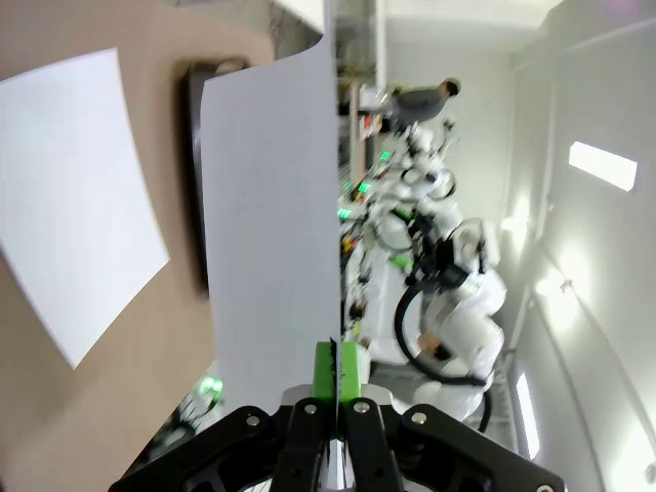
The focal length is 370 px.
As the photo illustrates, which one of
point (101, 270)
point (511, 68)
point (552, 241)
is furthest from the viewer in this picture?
point (511, 68)

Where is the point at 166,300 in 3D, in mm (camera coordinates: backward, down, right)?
(-500, 59, -244)

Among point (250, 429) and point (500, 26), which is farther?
point (500, 26)

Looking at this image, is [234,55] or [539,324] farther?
[539,324]

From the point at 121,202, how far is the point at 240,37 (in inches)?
16.76

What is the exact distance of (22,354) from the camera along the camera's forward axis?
0.254 m

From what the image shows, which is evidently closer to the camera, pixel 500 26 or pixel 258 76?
pixel 258 76

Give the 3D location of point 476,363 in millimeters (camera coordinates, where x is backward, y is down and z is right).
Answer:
(-635, 191, 264)

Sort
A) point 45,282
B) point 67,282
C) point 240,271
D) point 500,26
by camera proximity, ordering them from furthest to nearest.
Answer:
1. point 500,26
2. point 67,282
3. point 45,282
4. point 240,271

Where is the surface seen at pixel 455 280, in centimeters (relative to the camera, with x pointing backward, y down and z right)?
(-60.6, 3.4, 20.7)

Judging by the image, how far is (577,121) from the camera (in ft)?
8.569

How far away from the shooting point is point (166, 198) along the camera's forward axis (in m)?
0.476

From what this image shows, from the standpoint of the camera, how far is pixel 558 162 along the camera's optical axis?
3.111 metres

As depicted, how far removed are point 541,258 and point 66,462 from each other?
4.035 meters

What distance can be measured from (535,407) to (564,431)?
67.6 centimetres

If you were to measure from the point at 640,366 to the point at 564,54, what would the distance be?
293.5 centimetres

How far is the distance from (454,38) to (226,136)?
5.322 meters

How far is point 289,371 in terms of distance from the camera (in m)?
0.190

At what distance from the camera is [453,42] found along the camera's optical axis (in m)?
4.365

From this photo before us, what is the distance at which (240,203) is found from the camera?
0.179 m

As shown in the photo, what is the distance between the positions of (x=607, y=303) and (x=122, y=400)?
9.078 feet

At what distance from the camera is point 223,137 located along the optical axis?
174 mm

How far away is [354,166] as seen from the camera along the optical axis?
2.142 meters
